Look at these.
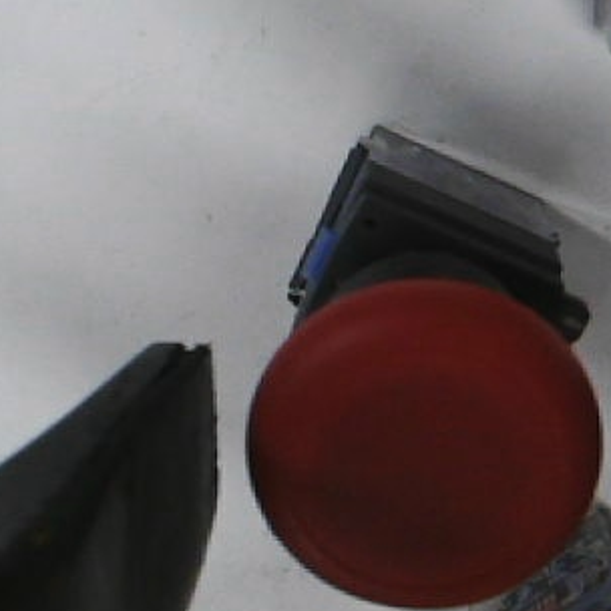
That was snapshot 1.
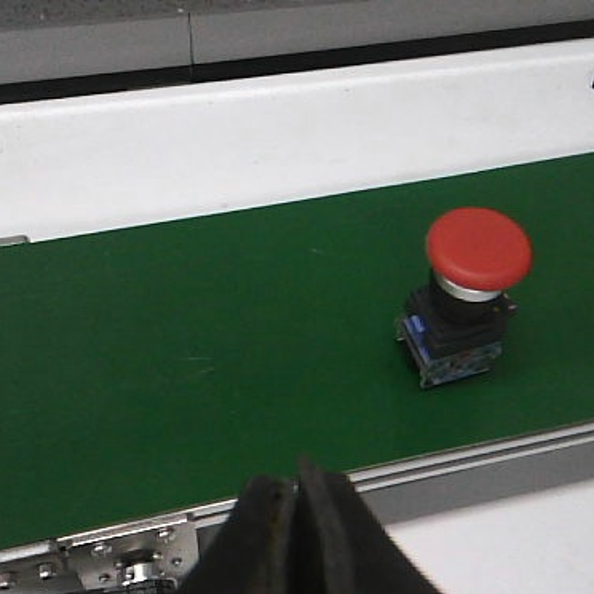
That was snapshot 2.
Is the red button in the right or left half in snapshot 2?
right
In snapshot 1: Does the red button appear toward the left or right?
right
